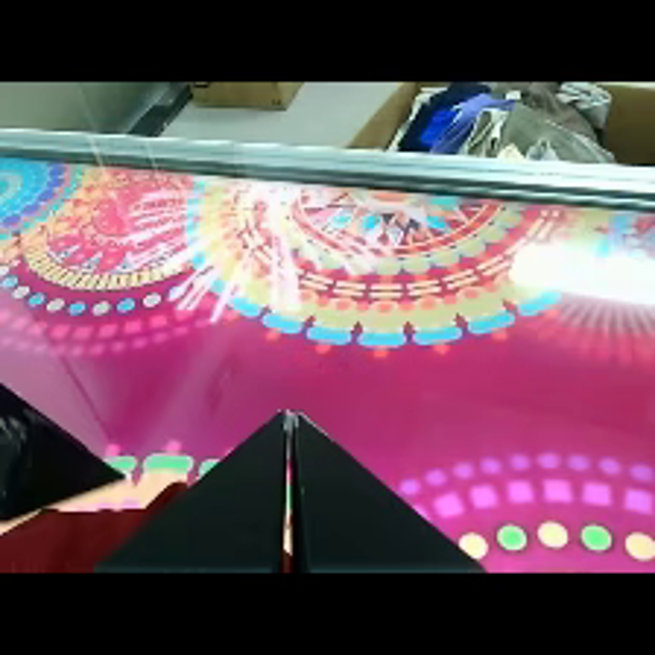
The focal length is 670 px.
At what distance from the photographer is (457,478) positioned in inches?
22.37

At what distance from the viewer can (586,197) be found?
2.606 feet

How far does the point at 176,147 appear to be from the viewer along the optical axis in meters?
1.058

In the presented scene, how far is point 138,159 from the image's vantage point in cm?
106.6

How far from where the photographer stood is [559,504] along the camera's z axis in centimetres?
53.4

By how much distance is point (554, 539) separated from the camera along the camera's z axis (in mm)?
513

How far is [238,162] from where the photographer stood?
0.995 metres

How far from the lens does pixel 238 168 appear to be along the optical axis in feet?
3.262
